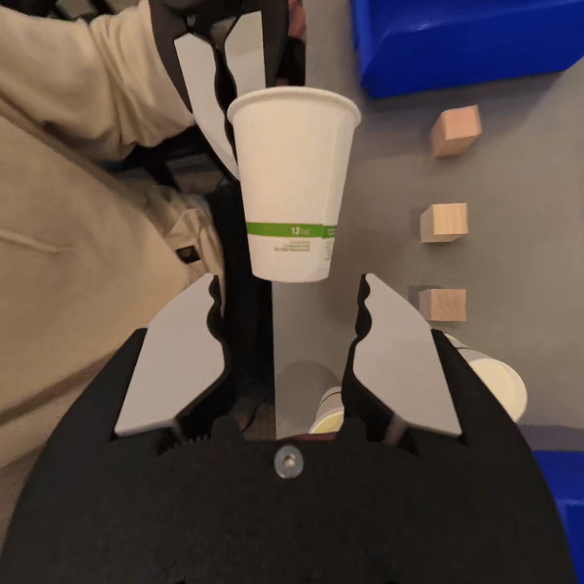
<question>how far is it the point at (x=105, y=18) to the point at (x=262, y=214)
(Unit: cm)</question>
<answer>39.0</answer>
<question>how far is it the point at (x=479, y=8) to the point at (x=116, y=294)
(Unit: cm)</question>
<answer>66.5</answer>
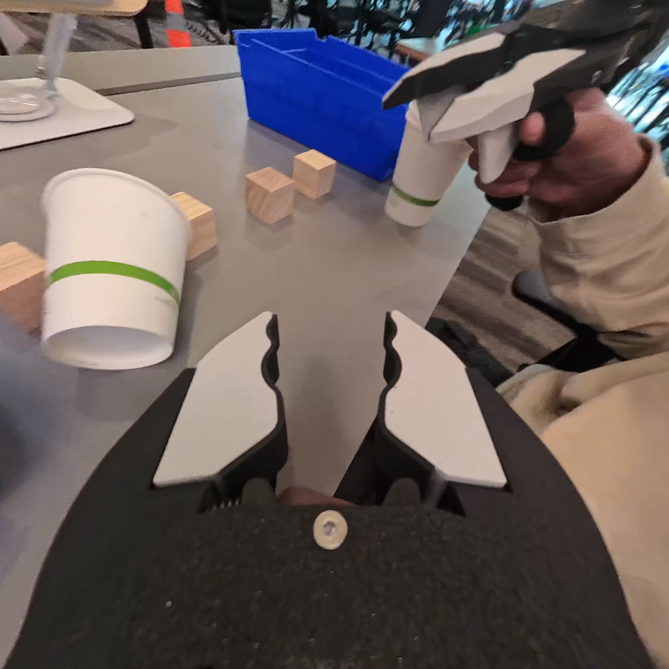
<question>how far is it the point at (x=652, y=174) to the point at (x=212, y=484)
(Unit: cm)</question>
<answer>35.9</answer>
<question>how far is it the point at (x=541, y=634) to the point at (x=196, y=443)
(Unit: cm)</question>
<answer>7.0</answer>
